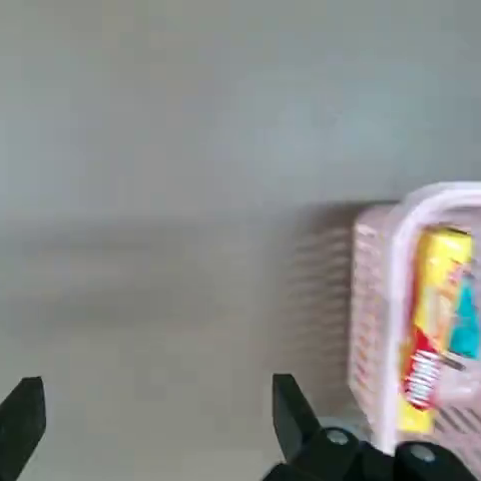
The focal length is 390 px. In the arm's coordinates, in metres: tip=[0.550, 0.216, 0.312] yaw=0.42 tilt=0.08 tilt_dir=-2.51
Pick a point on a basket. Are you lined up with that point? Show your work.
Basket: at (375, 301)
Going straight down, the gripper lands at: (197, 254)
Offset right in the picture ~ 0.158 m
Offset up in the picture ~ -0.021 m
Picture right, in the arm's axes = (cos(yaw), sin(yaw)) = (cos(0.42), sin(0.42)) = (0.913, 0.408)
Picture up, in the arm's axes = (-sin(yaw), cos(yaw)) = (-0.408, 0.913)
Move = offset right * picture right + offset up * picture up = 0.158 * (0.913, 0.408) + (-0.021) * (-0.408, 0.913) = (0.153, 0.045) m
New position = tip + move = (0.550, 0.216) + (0.153, 0.045) = (0.703, 0.261) m
Distance to move = sqrt(0.153**2 + 0.045**2) = 0.159 m
Lined up (within 0.02 m)? 0.159 >= 0.02, so no
